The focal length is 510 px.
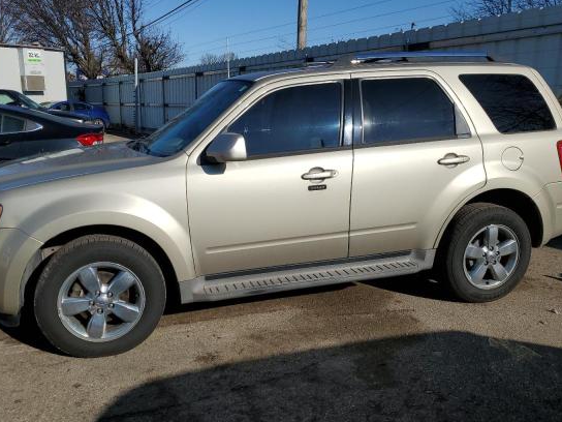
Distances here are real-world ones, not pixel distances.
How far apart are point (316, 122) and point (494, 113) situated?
59.7 inches

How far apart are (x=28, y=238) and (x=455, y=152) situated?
3.08m

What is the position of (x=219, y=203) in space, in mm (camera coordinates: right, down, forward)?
(-417, -53, 3429)

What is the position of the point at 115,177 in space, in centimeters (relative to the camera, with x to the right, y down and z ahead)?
(-108, -22, 328)

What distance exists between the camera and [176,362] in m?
3.31

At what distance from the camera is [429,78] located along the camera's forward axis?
4.04m

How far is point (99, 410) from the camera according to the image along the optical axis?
9.17ft

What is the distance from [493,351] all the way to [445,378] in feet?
1.81

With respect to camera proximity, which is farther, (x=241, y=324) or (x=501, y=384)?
(x=241, y=324)

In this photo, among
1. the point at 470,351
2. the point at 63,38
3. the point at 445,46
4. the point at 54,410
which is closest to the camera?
the point at 54,410

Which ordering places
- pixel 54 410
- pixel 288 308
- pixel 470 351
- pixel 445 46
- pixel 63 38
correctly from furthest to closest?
pixel 63 38 → pixel 445 46 → pixel 288 308 → pixel 470 351 → pixel 54 410

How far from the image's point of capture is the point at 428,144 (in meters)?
3.91

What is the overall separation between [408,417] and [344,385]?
43 centimetres

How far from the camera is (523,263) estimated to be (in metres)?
4.24

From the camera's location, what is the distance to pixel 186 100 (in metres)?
17.8

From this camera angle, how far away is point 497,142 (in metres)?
4.07

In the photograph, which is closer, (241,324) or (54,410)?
(54,410)

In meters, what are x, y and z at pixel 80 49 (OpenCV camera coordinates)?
(-16.62, -13.38, 41.50)

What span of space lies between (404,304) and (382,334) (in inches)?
24.5

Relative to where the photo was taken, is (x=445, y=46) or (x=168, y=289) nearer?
(x=168, y=289)

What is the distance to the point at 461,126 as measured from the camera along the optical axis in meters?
4.04

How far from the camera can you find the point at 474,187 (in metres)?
4.01

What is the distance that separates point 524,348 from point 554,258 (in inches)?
96.2
